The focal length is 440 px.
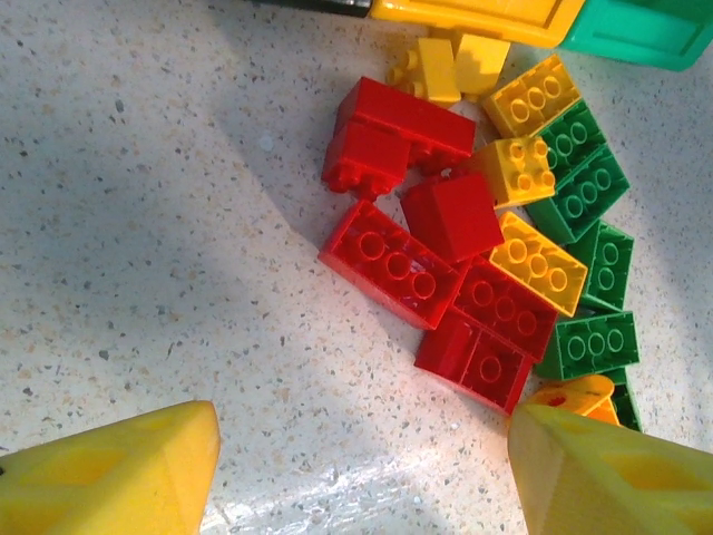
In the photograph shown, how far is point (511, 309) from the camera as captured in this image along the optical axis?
0.744ft

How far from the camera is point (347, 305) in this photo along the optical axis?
0.215 metres

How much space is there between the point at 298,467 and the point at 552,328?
148 mm

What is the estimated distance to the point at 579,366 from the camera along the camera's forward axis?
24.8cm

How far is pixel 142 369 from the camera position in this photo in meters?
0.178

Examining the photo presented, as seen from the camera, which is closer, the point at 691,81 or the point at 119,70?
the point at 119,70

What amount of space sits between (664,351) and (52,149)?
1.238 feet

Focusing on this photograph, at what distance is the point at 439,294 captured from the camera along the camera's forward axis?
21.0cm

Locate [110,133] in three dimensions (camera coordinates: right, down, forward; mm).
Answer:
(-105, -57, 183)

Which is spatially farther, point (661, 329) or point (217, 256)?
point (661, 329)

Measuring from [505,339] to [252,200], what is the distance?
14.1 centimetres

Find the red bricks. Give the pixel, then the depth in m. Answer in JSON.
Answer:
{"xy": [390, 262], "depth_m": 0.206}

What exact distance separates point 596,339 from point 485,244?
10.3cm

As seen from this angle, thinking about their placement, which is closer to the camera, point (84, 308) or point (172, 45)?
point (84, 308)

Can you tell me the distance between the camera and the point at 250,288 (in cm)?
19.8

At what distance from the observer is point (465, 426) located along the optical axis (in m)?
0.233

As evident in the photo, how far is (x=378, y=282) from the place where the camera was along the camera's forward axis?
0.201m

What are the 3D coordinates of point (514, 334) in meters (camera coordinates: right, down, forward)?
(0.083, 0.036, 0.227)
